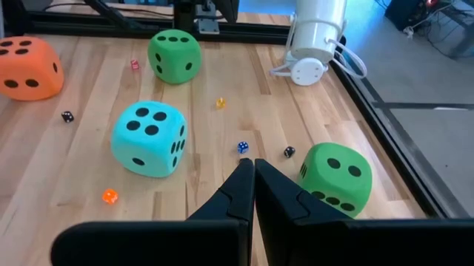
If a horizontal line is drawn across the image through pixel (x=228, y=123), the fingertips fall below it.
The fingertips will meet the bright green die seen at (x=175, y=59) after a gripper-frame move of 12.4 centimetres to the left, 2.6 centimetres up and 36.9 centimetres forward.
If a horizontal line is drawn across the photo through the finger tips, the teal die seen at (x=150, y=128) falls above it.
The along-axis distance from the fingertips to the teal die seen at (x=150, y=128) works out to 19.5 centimetres.
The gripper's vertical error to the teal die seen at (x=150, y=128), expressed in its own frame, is 4.9 centimetres down.
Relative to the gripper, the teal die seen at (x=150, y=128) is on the left.
